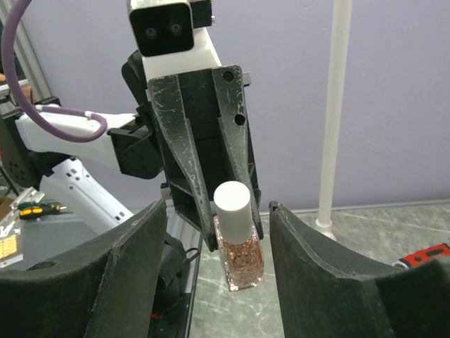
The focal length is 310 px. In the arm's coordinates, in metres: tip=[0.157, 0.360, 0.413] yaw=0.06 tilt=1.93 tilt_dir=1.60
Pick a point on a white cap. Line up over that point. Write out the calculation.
White cap: pixel (231, 193)
Where the gripper would land: (219, 232)
Gap right in the image ≈ 0.009 m
Gap up in the image ≈ -0.013 m (measured parallel to the ground, though from here the point appears above the landing spot)
Image right, in the arm's axes = (cos(yaw), sin(yaw)) = (cos(0.06), sin(0.06)) = (0.998, 0.060)
Image up, in the arm's axes = (-sin(yaw), cos(yaw)) = (-0.060, 0.998)
Move = gap right × image right + gap up × image up = 0.009 × (0.998, 0.060) + (-0.013) × (-0.060, 0.998) = (0.010, -0.012) m
New position = tip + move = (0.157, 0.360) + (0.010, -0.012) = (0.167, 0.348) m
Distance to move = √(0.010² + (-0.012)²) = 0.016 m
Lined up already (within 0.02 m)? 0.016 < 0.02, so yes
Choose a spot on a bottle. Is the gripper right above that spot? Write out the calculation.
Bottle: pixel (240, 246)
Where the gripper would land: (219, 232)
Gap right in the image ≈ 0.011 m
Gap up in the image ≈ -0.012 m
Image right, in the arm's axes = (cos(yaw), sin(yaw)) = (cos(0.06), sin(0.06)) = (0.998, 0.060)
Image up, in the arm's axes = (-sin(yaw), cos(yaw)) = (-0.060, 0.998)
Move = gap right × image right + gap up × image up = 0.011 × (0.998, 0.060) + (-0.012) × (-0.060, 0.998) = (0.012, -0.011) m
New position = tip + move = (0.157, 0.360) + (0.012, -0.011) = (0.169, 0.349) m
Distance to move = √(0.012² + (-0.011)²) = 0.016 m
Lined up (within 0.02 m)? 0.016 < 0.02, so yes
